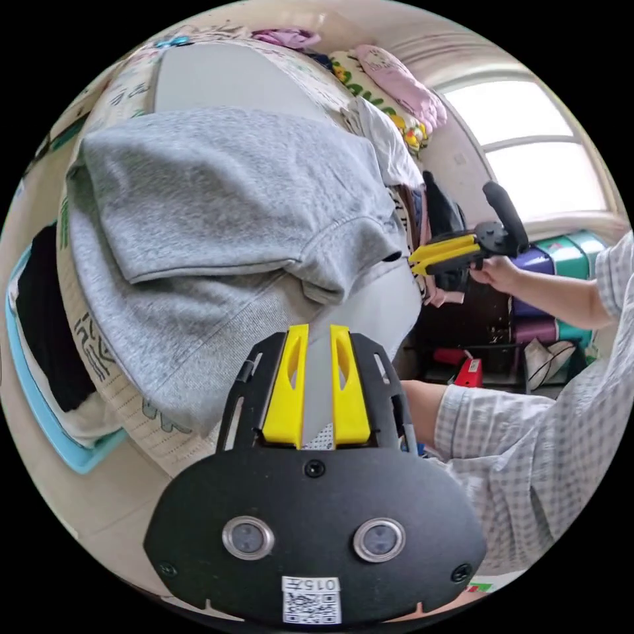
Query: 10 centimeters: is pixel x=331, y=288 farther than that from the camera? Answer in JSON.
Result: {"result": true}
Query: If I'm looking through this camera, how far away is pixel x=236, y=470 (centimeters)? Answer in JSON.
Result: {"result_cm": 4.3}
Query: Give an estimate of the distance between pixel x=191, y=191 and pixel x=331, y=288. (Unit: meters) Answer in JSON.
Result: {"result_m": 0.168}
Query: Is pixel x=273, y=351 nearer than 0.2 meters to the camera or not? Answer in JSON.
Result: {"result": true}
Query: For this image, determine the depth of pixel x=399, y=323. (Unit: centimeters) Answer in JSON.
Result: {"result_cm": 34.9}
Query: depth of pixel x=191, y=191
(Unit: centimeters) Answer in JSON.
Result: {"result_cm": 11.8}
